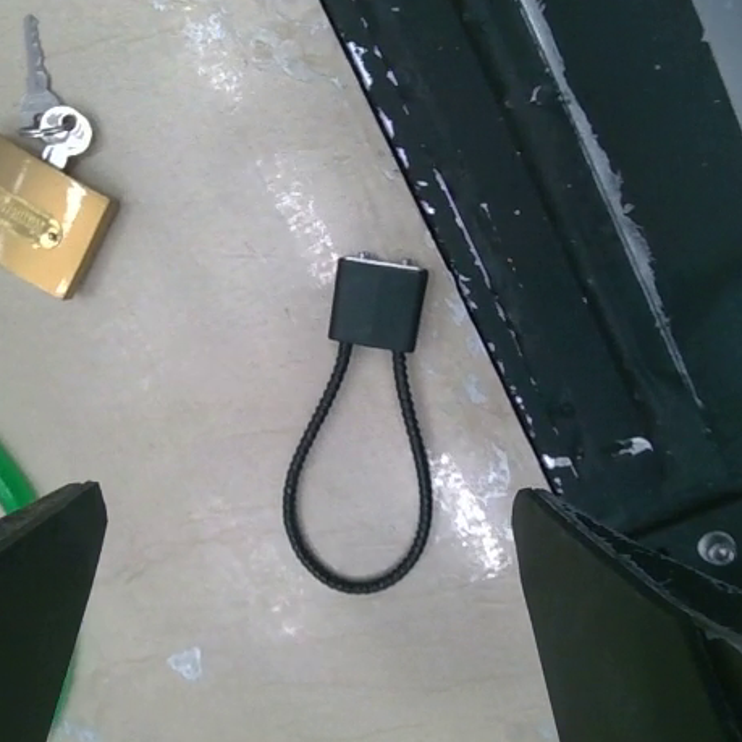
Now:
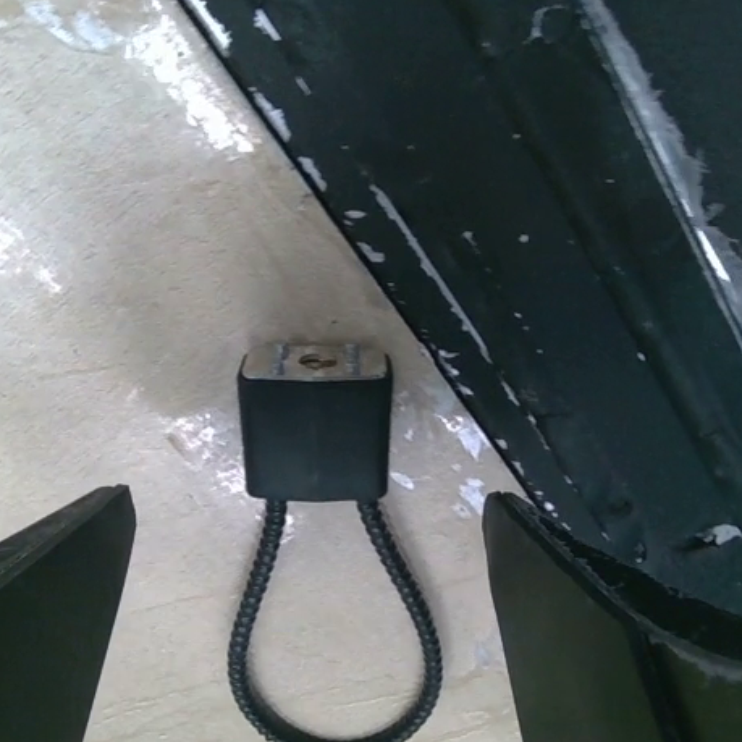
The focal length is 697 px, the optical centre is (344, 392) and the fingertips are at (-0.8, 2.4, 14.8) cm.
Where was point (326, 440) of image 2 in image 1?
[381, 307]
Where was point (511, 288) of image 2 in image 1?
[507, 242]
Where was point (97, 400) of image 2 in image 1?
[250, 277]
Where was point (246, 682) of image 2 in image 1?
[293, 514]
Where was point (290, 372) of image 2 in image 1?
[368, 260]
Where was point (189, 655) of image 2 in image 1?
[259, 479]
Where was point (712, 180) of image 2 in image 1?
[626, 188]
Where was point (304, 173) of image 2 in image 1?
[398, 158]
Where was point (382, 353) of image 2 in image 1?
[424, 266]
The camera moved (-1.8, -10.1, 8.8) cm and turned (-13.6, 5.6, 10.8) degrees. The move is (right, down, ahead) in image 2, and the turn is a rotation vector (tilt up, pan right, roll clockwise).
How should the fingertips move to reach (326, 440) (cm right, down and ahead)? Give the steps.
Match in image 1: (381, 307)
Lens distortion: small
Without the rotation = (381, 307) rotated by (13.6, -5.6, -10.8) degrees = (279, 132)
Shift in y = 132 - 440 = -308 px
Pixels from centre = 132 - 392 = -260 px
Depth = (focal length * move down - pixels from centre * move ahead) / shift = (697 * (-10.1) - (-260) * 8.8) / (-308) = (-7039.7 - (-2288)) / (-308) = -4751.7 / (-308) = 15.4 cm
Right of the camera = (x - centre x) * depth / focal length = (326 - 344) * 15.4 / 697 = -0.4 cm
Down from the camera = (y - centre y) * depth / focal length = (440 - 392) * 15.4 / 697 = 1.1 cm
From the fingertips = (right, down, depth) - fingertips = (-0.4, 1.1, 15.4) - (-0.8, 2.4, 14.8) = (0.4, -1.3, 0.6) cm
Between the fingers? maybe
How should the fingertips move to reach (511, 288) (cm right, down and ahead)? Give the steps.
Match in image 1: (507, 242)
Lens distortion: small
Without the rotation = (507, 242) rotated by (13.6, -5.6, -10.8) degrees = (399, 36)
Shift in y = 36 - 288 = -252 px
Pixels from centre = 36 - 392 = -356 px
Depth = (focal length * move down - pixels from centre * move ahead) / shift = (697 * (-10.1) - (-356) * 8.8) / (-252) = (-7039.7 - (-3132.8)) / (-252) = -3906.9 / (-252) = 15.5 cm
Right of the camera = (x - centre x) * depth / focal length = (511 - 344) * 15.5 / 697 = 3.7 cm
Down from the camera = (y - centre y) * depth / focal length = (288 - 392) * 15.5 / 697 = -2.3 cm
From the fingertips = (right, down, depth) - fingertips = (3.7, -2.3, 15.5) - (-0.8, 2.4, 14.8) = (4.5, -4.7, 0.7) cm
Between the fingers? no
